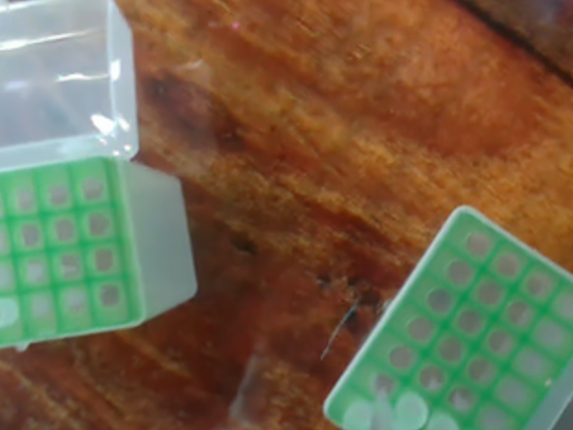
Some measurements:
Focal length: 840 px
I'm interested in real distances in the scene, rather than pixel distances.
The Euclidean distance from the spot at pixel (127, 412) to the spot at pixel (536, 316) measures 28.7 cm.
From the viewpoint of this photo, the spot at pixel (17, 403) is 56.6 cm away.
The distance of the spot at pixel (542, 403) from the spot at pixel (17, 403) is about 34.4 cm.
